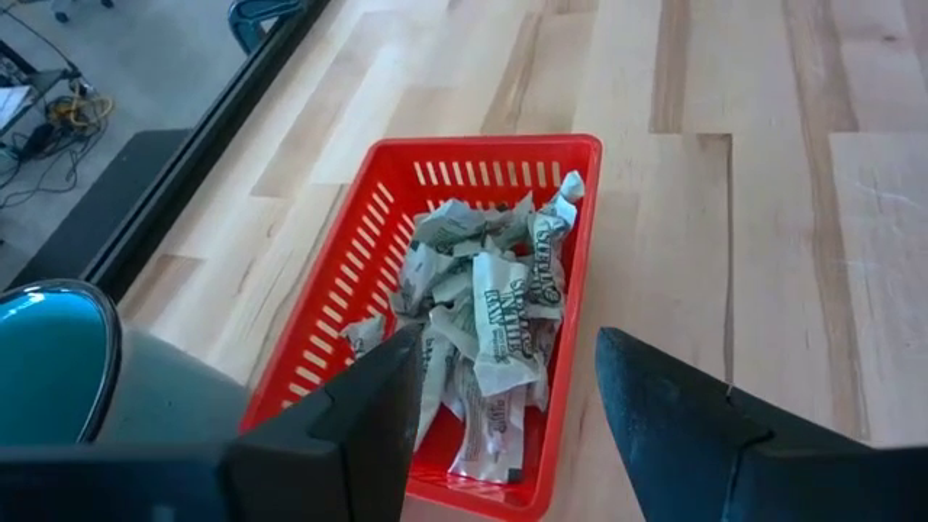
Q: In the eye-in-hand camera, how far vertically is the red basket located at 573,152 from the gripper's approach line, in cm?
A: up 3.2 centimetres
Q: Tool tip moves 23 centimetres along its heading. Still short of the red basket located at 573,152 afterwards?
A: no
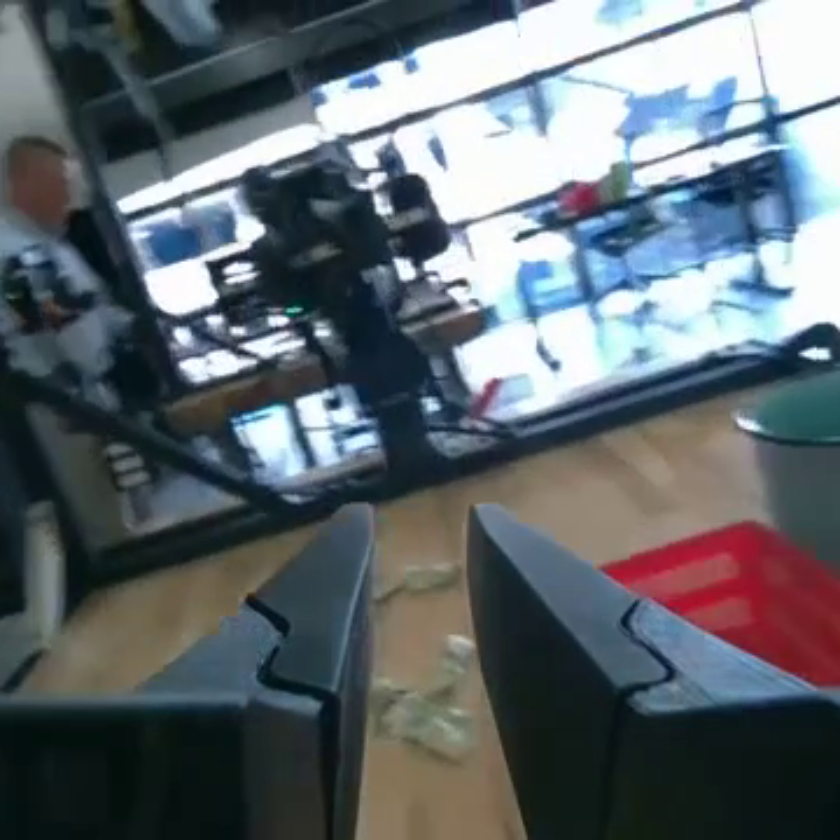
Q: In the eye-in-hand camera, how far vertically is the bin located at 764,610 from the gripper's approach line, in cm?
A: down 17.3 centimetres
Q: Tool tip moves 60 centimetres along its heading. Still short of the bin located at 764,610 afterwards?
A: no
